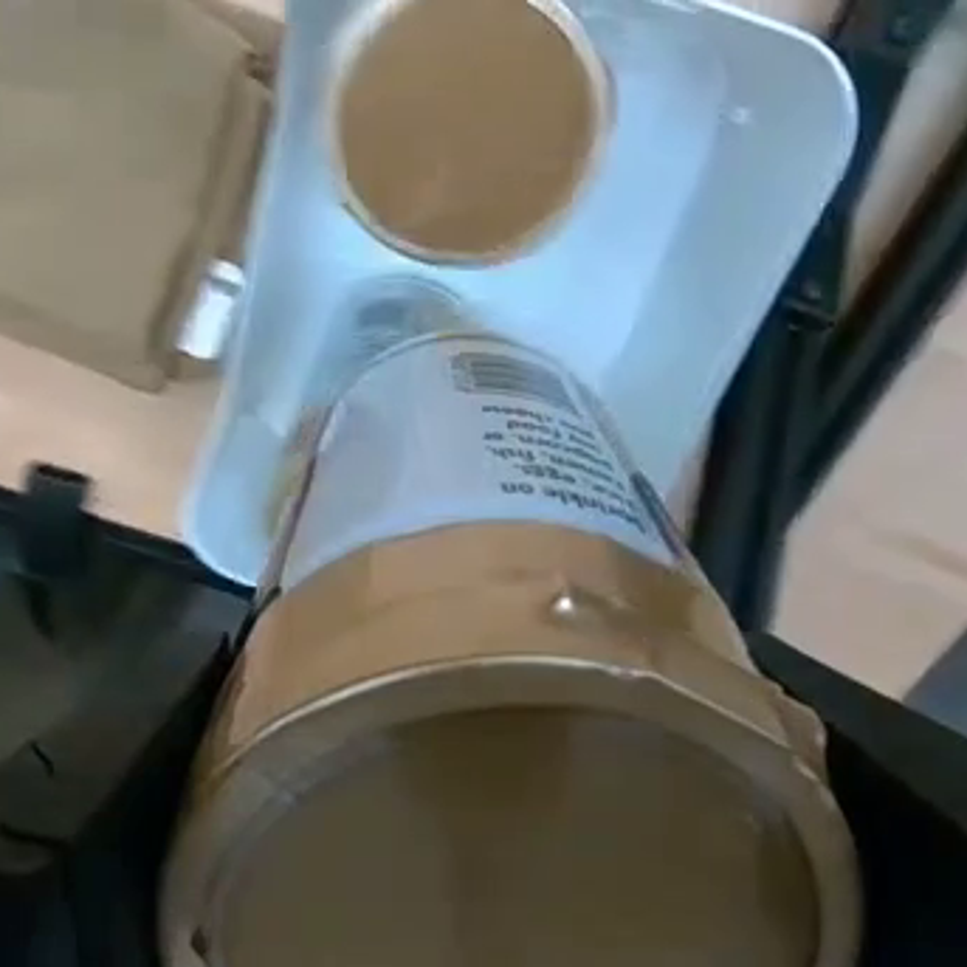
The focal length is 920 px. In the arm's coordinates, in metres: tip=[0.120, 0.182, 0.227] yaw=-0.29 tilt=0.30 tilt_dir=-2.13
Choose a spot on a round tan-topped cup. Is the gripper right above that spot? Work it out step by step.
Round tan-topped cup: at (508, 790)
Where the gripper would land: (485, 667)
Error right in the picture: about 0.001 m
Error up in the picture: about 0.018 m (measured in the arm's xy plane; from this camera angle, the point appears below the landing spot)
Picture right, in the arm's axes = (cos(yaw), sin(yaw)) = (cos(-0.29), sin(-0.29)) = (0.958, -0.286)
Picture up, in the arm's axes = (-sin(yaw), cos(yaw)) = (0.286, 0.958)
Move = error right * picture right + error up * picture up = 0.001 * (0.958, -0.286) + 0.018 * (0.286, 0.958) = (0.006, 0.017) m
Goal = tip + move = (0.120, 0.182) + (0.006, 0.017) = (0.126, 0.199) m
Length of the move = sqrt(0.006^2 + 0.017^2) = 0.018 m
Lined up (within 0.02 m)? 0.018 < 0.02, so yes
